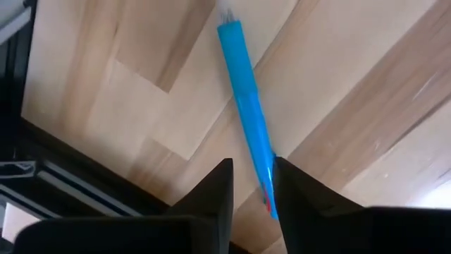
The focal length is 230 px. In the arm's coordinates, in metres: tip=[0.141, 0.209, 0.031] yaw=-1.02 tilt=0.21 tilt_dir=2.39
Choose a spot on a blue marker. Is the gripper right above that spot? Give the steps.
Blue marker: pixel (245, 106)
Where the gripper would land: (258, 138)
Gap right in the picture ≈ -0.008 m
Gap up in the picture ≈ 0.019 m
Picture right, in the arm's axes = (cos(yaw), sin(yaw)) = (cos(-1.02), sin(-1.02)) = (0.523, -0.852)
Picture up, in the arm's axes = (-sin(yaw), cos(yaw)) = (0.852, 0.523)
Move = gap right × picture right + gap up × picture up = -0.008 × (0.523, -0.852) + 0.019 × (0.852, 0.523) = (0.012, 0.017) m
Target = tip + move = (0.141, 0.209) + (0.012, 0.017) = (0.153, 0.226) m
Length of the move = √(0.012² + 0.017²) = 0.021 m
Lined up (within 0.02 m)? 0.021 ≥ 0.02, so no
